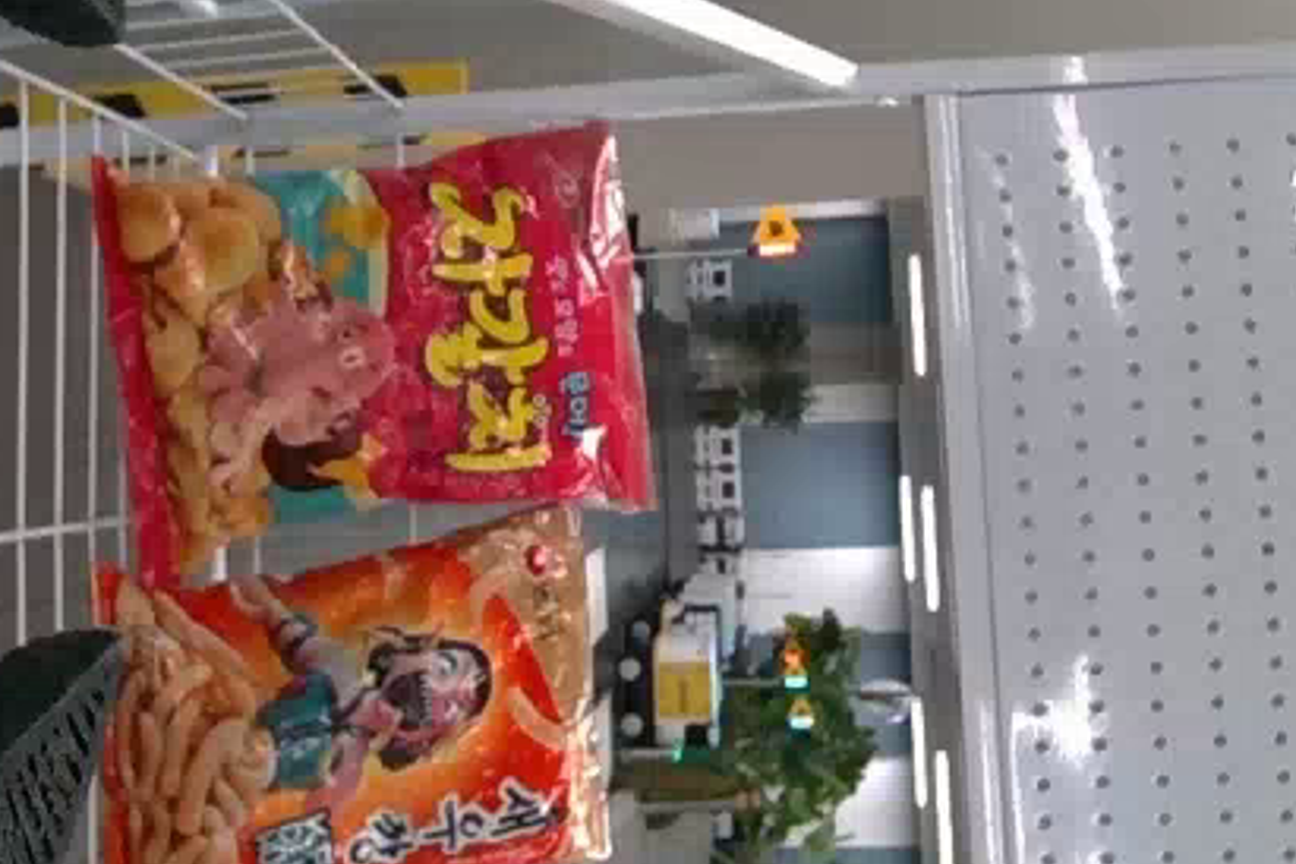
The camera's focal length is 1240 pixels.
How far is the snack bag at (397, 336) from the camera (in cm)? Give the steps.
Real size ≈ 21.5 cm
Edge pixels: (121, 372), (631, 307)
Size in pixels = √((631 - 121)² + (372 - 307)²) = 514 px
Depth = focal length × real size / size in pixels = 1240 × 21.5 / 514 = 51.9 cm
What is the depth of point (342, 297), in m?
0.506
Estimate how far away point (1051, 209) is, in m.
0.549
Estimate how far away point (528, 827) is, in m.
0.539
